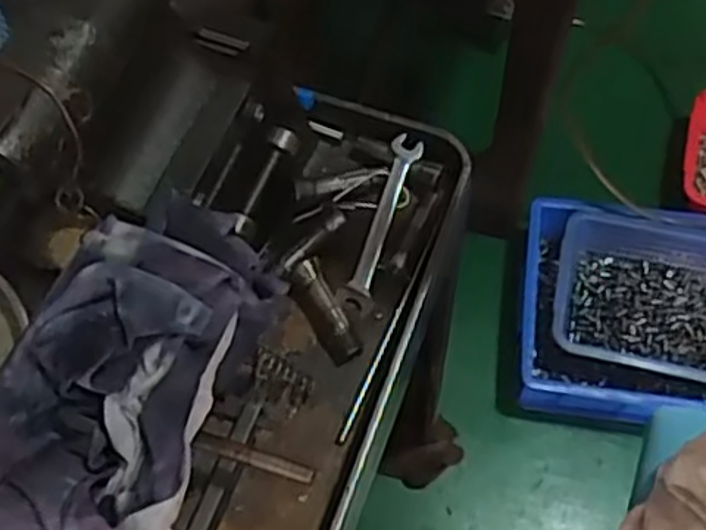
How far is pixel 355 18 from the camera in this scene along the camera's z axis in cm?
157.8

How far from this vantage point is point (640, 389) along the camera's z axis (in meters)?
1.220

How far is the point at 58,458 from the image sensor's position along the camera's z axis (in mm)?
325

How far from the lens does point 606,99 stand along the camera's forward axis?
1494 millimetres

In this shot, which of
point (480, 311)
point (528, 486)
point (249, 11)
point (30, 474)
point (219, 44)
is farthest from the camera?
point (249, 11)

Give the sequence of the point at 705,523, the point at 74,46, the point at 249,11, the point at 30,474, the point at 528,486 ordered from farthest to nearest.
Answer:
1. the point at 249,11
2. the point at 528,486
3. the point at 74,46
4. the point at 705,523
5. the point at 30,474

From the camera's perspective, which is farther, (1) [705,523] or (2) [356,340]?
(2) [356,340]

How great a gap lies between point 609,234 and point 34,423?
3.568 ft

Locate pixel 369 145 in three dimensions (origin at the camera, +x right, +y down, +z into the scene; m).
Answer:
(0.014, -0.094, 0.665)

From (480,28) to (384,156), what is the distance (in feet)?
3.182

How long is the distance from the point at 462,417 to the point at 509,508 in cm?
14.1

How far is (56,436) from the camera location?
333 mm

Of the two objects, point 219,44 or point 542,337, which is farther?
point 542,337

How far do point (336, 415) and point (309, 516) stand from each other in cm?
6.8

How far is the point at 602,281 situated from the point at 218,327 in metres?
1.020

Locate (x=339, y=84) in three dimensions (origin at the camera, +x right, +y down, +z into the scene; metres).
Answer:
(-0.029, -0.382, 1.798)

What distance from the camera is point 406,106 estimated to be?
1.853 m

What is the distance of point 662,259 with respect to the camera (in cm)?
128.7

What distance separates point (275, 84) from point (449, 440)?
0.913m

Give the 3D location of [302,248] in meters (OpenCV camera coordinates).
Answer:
(-0.036, -0.012, 0.613)

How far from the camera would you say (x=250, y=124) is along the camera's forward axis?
0.521 m

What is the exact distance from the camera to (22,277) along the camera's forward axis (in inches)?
18.86

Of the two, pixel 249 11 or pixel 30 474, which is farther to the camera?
pixel 249 11
